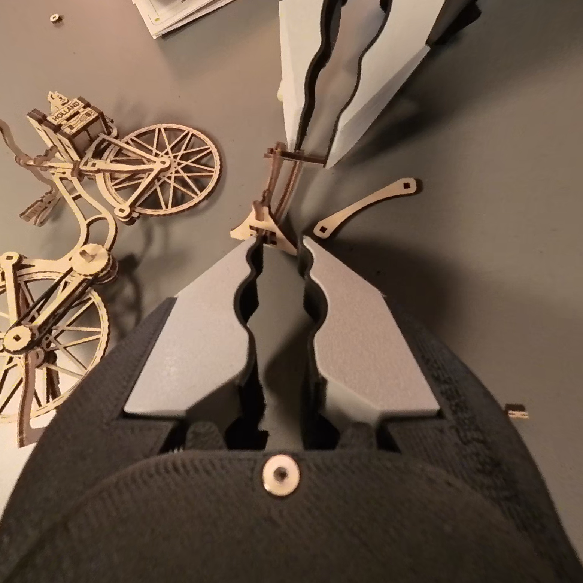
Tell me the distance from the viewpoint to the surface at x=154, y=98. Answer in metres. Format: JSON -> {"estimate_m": 0.202}
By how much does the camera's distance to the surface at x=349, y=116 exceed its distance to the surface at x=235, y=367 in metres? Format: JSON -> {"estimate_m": 0.062}
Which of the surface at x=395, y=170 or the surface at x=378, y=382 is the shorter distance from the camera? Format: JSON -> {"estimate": "surface at x=378, y=382"}
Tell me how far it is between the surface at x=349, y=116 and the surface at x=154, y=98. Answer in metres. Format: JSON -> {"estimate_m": 0.152}
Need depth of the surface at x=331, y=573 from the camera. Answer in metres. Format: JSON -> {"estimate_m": 0.044}
